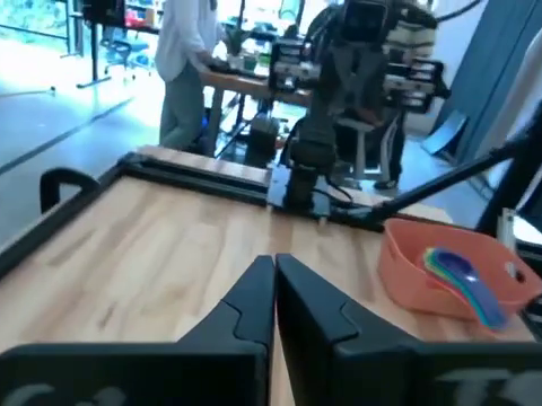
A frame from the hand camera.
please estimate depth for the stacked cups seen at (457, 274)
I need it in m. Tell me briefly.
Measured from the camera, the stacked cups seen at (457, 274) is 0.538 m away.
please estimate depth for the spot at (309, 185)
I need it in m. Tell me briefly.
Measured from the camera, the spot at (309, 185) is 0.725 m away.
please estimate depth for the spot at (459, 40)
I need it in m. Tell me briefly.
Measured from the camera, the spot at (459, 40) is 4.291 m away.
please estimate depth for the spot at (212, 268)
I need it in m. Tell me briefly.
Measured from the camera, the spot at (212, 268) is 0.538 m away.
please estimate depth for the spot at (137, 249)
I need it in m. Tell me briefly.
Measured from the camera, the spot at (137, 249) is 0.537 m away.
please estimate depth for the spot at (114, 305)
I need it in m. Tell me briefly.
Measured from the camera, the spot at (114, 305) is 0.436 m away.
